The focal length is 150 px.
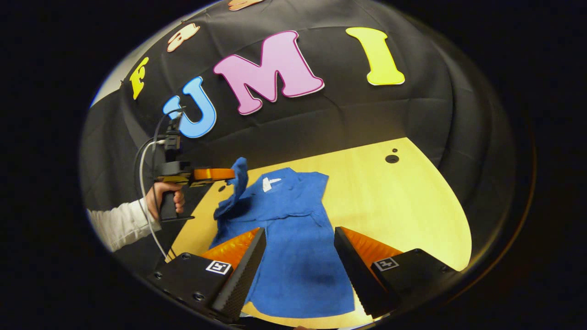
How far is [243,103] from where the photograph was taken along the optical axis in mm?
505

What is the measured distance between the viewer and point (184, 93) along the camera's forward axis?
0.459 metres

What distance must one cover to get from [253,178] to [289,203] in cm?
34.1

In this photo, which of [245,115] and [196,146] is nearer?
[245,115]

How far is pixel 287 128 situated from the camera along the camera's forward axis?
22.75 inches

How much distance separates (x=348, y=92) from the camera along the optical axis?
418mm

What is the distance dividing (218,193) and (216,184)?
15.5cm

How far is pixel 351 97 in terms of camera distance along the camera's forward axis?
1.417 feet

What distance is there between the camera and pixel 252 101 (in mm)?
493

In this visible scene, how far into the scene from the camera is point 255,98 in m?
0.484

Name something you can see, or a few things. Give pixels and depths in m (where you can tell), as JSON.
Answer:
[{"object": "blue button-up garment", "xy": [293, 224], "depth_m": 0.383}, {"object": "white sleeve", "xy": [124, 222]}, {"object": "yellow wooden table", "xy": [403, 201], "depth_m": 0.309}, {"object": "lifted sleeve", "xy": [236, 185]}]

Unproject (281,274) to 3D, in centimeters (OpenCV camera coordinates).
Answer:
(-3.1, 28.5, 26.1)

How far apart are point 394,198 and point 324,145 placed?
384 mm

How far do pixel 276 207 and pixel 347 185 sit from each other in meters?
0.248

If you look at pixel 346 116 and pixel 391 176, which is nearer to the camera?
pixel 391 176

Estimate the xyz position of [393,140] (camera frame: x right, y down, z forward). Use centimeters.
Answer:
(44.1, -14.3, 54.0)

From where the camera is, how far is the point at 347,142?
592 mm

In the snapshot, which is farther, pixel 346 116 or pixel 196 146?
pixel 196 146
